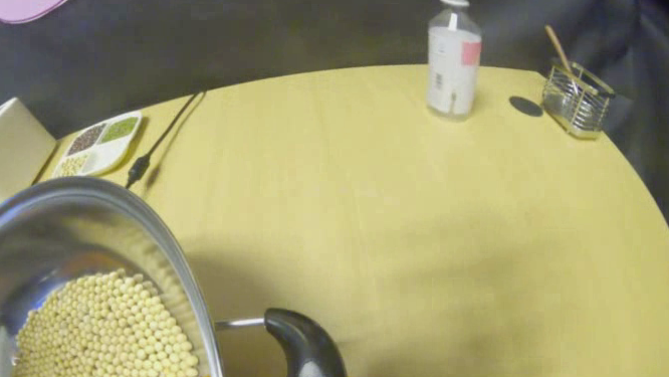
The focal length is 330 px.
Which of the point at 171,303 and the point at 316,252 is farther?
the point at 316,252

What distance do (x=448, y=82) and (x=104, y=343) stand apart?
0.45 m

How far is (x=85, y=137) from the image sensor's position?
17.72 inches

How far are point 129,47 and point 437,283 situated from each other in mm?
585

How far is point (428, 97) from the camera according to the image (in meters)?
0.41

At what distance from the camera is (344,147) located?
38.2 cm

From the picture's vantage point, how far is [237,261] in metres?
0.28

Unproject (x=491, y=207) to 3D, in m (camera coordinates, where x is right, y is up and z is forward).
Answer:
(0.162, -0.015, 0.304)

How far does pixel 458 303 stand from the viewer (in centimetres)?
23.7

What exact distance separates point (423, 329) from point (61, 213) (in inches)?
11.01

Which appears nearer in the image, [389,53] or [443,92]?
[443,92]

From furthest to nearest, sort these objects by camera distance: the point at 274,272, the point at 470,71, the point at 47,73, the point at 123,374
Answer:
the point at 47,73, the point at 470,71, the point at 274,272, the point at 123,374

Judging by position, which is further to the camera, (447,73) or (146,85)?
(146,85)

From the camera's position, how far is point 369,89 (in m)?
0.48

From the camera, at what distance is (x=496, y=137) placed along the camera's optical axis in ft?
1.25

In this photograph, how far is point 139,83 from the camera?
484mm

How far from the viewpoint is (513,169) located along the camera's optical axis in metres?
0.34

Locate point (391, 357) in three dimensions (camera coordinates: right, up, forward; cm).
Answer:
(4.9, -13.9, 20.9)

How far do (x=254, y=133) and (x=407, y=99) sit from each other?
0.23 meters

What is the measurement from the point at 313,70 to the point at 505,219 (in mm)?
411

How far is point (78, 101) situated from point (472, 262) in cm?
70.0

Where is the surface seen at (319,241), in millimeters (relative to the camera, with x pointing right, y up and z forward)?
(-13, -55, 289)

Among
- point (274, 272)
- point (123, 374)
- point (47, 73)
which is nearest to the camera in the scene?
point (123, 374)
